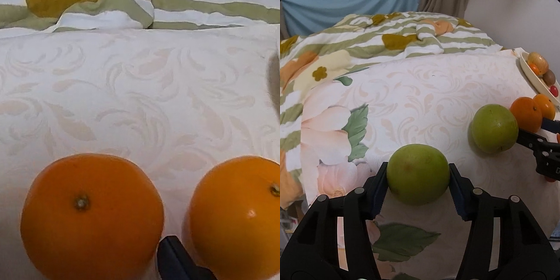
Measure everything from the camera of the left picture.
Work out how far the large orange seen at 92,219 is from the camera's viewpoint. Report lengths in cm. It's 9.2 centimetres away.
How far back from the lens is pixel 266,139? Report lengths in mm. Depth: 180 millimetres.
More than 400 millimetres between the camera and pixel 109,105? No
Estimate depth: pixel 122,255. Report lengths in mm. Its depth is about 93 millimetres.
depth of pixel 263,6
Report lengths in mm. I'd say 676 millimetres.
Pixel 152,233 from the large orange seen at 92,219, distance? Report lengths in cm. Around 2.5 centimetres.
